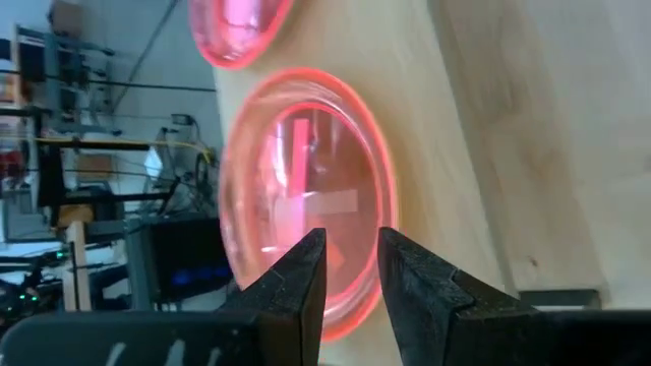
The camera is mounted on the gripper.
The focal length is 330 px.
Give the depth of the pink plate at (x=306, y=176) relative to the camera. About 7.9 inches.
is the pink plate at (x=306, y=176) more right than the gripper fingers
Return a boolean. False
